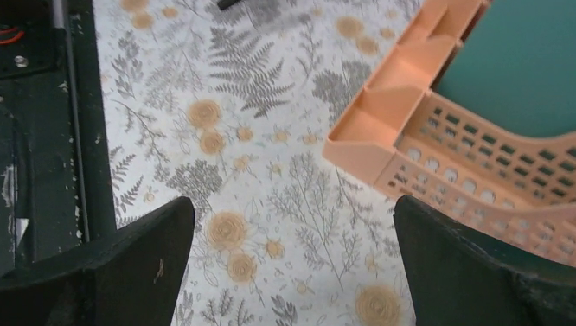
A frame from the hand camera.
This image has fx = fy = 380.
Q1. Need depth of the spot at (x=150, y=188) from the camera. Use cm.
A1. Depth: 41.2 cm.

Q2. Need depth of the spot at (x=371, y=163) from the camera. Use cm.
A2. Depth: 38.1 cm.

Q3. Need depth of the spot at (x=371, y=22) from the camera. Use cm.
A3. Depth: 52.4 cm.

